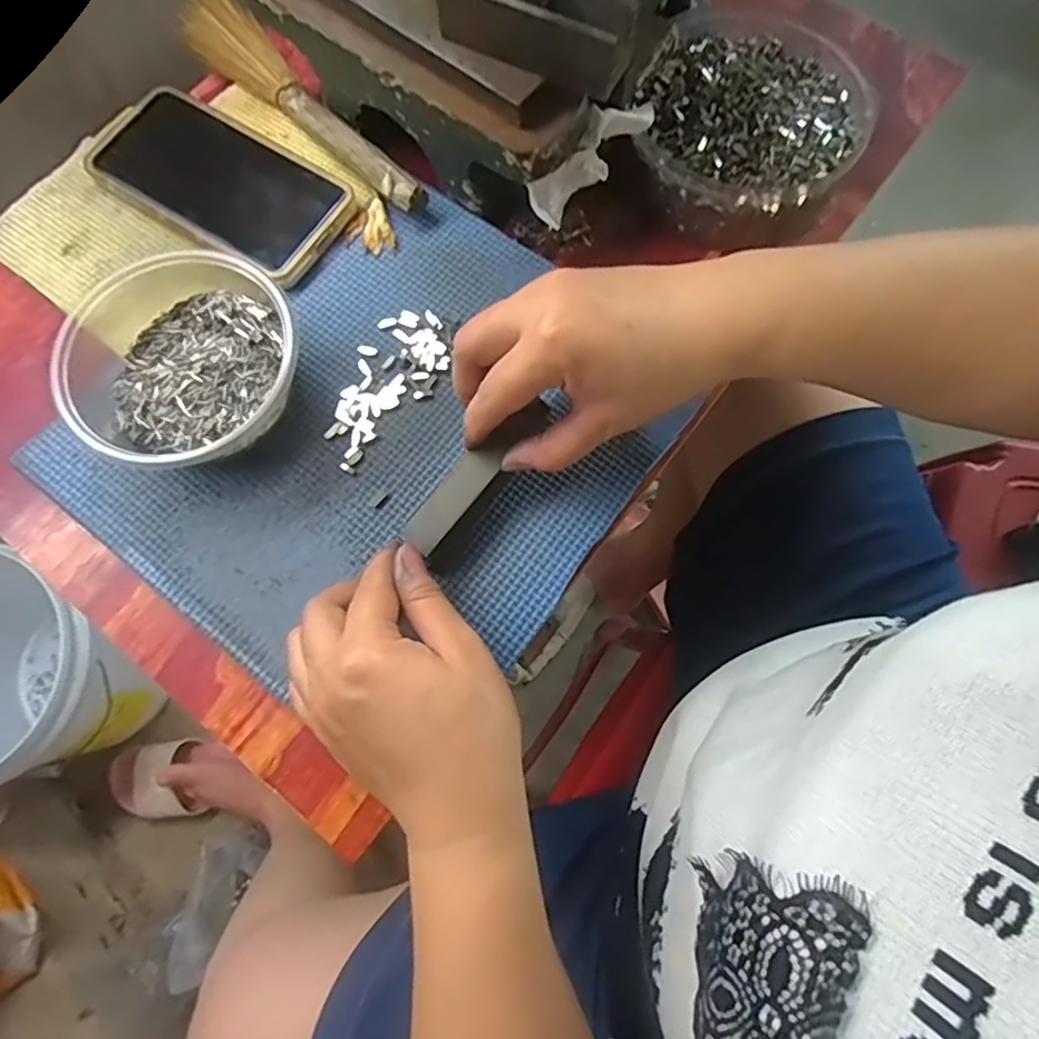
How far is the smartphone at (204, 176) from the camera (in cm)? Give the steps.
Edge pixels: (112, 124), (330, 243)
True size across the line of sight ≈ 14.8 cm
Apparent size = √((330 − 112)² + (243 − 124)²) = 248 px
Focal length ≈ 630 px
Distance = focal length × true size / apparent size = 630 × 14.8 / 248 = 37.6 cm
